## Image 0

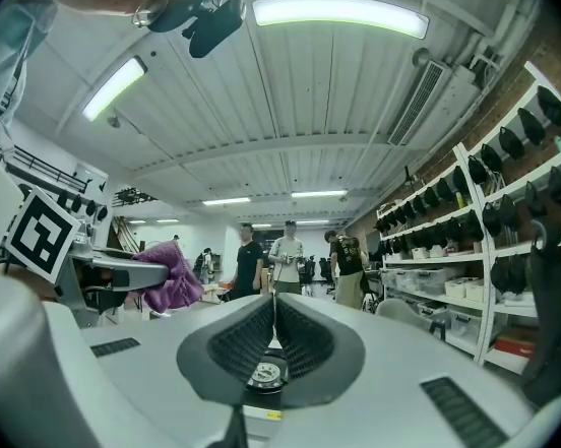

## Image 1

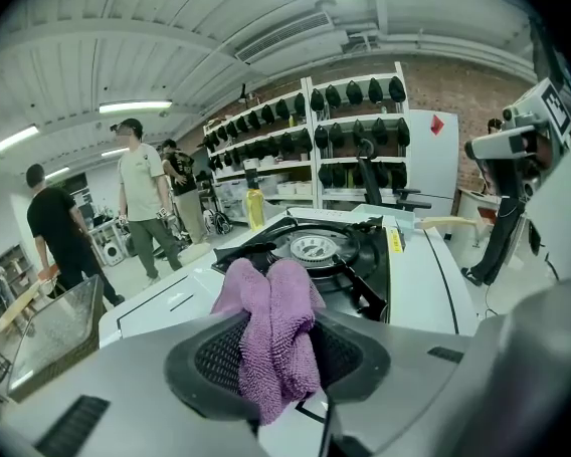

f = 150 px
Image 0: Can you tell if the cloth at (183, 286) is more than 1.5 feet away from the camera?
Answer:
Nope
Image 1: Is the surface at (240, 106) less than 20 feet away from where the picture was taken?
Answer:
Yep
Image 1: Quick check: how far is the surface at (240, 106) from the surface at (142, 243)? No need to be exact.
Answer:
10 feet
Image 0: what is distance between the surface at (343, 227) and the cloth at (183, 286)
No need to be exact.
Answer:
19 feet
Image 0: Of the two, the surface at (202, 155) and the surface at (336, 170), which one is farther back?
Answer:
The surface at (336, 170)
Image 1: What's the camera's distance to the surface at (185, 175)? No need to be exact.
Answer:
6 feet
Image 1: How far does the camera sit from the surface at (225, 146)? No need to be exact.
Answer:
8 feet
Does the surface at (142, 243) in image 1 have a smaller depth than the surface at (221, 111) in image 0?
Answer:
Yep
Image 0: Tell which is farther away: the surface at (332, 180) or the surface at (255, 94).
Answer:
The surface at (332, 180)
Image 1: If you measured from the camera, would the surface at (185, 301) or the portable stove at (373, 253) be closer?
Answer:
The portable stove at (373, 253)
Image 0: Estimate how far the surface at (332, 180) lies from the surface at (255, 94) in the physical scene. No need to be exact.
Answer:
9 feet
